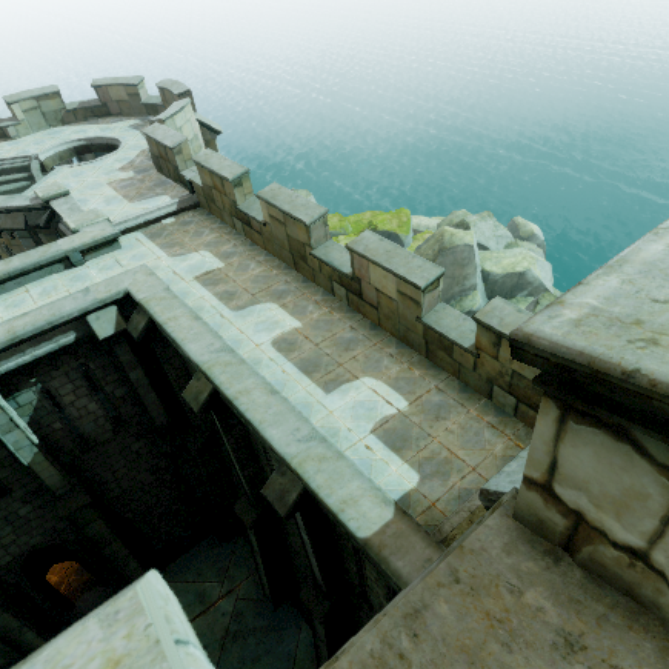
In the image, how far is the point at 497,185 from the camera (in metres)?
66.7

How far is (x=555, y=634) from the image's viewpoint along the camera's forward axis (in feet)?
3.89

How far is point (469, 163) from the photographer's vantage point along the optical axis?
251 ft

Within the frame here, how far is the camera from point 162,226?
16.6 meters

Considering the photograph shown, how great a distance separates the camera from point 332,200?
6865cm

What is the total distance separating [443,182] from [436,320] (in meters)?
68.3

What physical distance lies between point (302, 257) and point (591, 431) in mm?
12203

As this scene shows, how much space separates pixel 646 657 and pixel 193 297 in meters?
13.0

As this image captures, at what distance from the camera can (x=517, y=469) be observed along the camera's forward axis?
9.44 feet

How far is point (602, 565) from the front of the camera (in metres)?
1.24

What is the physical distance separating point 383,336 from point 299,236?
3.46 meters

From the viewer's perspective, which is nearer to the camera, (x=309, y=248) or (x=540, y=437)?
(x=540, y=437)

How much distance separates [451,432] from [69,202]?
1522 centimetres

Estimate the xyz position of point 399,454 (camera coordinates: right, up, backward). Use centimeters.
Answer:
(118, -216, -859)

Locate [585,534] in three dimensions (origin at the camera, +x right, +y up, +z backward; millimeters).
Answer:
(688, -547, -1250)

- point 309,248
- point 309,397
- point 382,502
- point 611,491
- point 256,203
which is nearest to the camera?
point 611,491

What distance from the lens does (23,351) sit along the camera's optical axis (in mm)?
12173

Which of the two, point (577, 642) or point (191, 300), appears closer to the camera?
point (577, 642)

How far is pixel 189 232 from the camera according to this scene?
52.7 feet

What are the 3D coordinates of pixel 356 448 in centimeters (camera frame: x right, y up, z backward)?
(42, -209, -880)

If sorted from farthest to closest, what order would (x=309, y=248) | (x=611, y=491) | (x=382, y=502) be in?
(x=309, y=248) > (x=382, y=502) > (x=611, y=491)

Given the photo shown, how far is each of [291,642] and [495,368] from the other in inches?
477

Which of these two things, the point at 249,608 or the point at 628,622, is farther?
the point at 249,608
